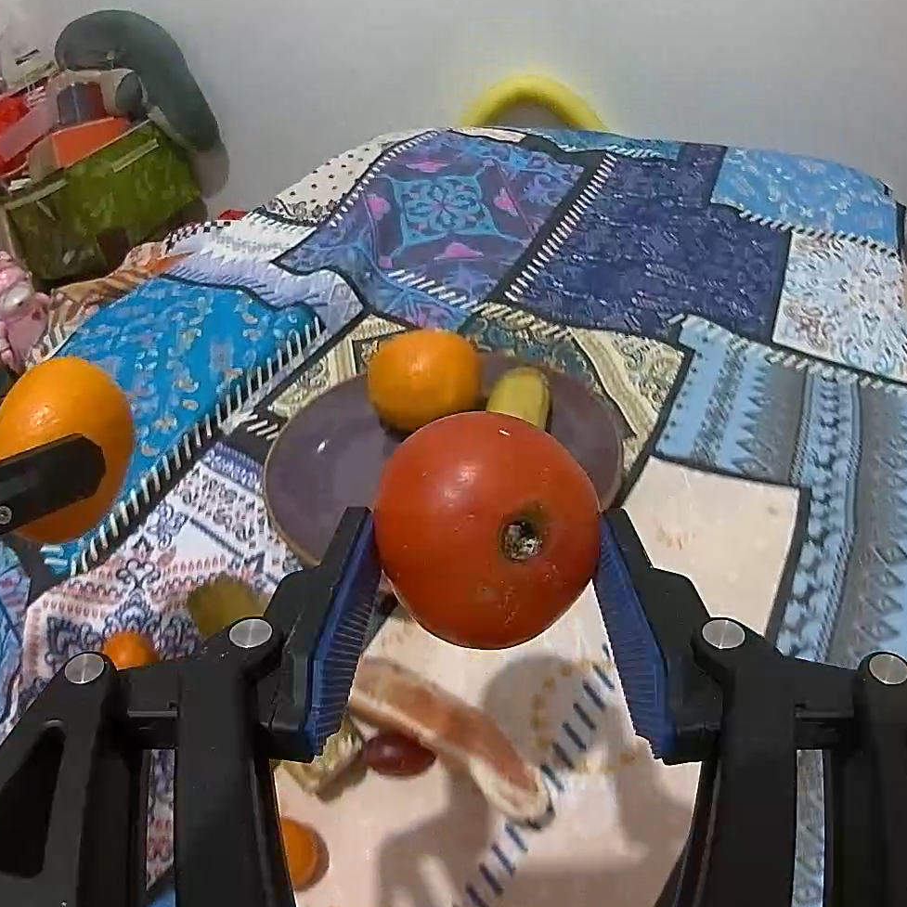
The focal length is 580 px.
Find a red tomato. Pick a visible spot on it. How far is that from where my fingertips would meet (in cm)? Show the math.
Where the fingertips would meet: at (485, 544), depth ≈ 12.9 cm
Red tomato: at (485, 510), depth ≈ 9.9 cm
Forward = object depth - fingertip depth = 9.9 - 12.9 = -3.0 cm
Right of the fingertips ≈ 0.0 cm
Down from the fingertips ≈ -1.5 cm
Total distance = √(forward² + right² + down²) = √((-3.0)² + 0.0² + (-1.5)²) = 3.4 cm
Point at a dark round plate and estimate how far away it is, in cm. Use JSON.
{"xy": [324, 464], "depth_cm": 31.8}
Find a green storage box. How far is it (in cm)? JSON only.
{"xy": [134, 183], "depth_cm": 126.6}
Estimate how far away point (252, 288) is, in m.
0.441
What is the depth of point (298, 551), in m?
0.253
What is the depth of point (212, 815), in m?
0.042
